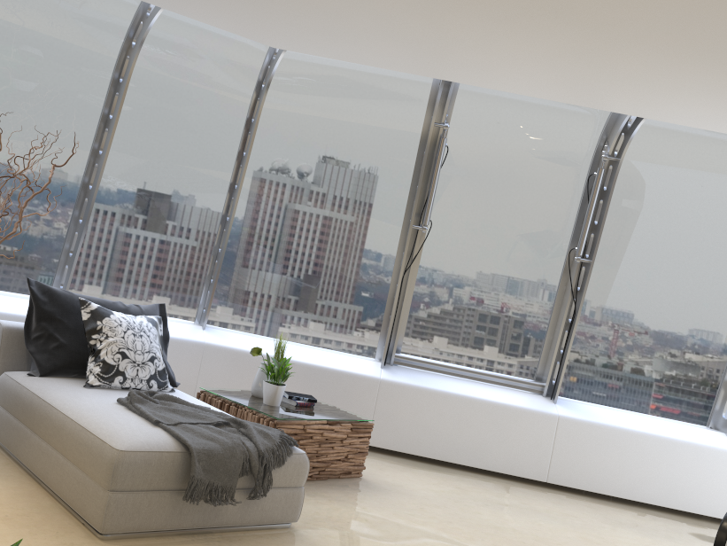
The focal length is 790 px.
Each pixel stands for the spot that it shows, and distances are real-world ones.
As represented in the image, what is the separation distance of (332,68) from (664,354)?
3856 millimetres

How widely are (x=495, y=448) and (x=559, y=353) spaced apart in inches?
41.6

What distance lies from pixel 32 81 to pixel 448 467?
4.59 metres

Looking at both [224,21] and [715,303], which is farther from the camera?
[715,303]

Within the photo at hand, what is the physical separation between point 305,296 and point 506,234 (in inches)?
74.5

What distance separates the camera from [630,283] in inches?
273

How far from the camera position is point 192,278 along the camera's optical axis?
7095 millimetres

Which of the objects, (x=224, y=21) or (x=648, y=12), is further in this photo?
(x=224, y=21)

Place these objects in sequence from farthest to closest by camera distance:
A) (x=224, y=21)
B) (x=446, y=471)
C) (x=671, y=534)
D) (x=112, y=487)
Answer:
(x=446, y=471) > (x=671, y=534) > (x=224, y=21) > (x=112, y=487)

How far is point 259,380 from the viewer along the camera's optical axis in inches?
225

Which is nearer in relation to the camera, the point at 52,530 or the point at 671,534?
the point at 52,530

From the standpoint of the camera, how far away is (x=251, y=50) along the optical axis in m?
6.37

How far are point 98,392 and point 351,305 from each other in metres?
2.99

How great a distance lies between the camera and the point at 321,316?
7.20 meters

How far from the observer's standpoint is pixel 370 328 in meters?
7.20

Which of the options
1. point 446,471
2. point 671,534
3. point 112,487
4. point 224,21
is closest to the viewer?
point 112,487

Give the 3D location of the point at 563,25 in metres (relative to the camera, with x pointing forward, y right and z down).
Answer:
(4.08, 1.05, -1.29)

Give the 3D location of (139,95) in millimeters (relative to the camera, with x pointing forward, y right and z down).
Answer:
(6283, -1813, -1437)

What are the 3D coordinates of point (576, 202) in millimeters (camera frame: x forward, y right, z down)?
(6790, 1831, -608)

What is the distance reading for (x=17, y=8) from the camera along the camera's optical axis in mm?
5636

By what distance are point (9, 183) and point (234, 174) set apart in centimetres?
182

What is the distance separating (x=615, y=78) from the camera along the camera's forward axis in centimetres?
477

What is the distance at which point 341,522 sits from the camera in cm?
459
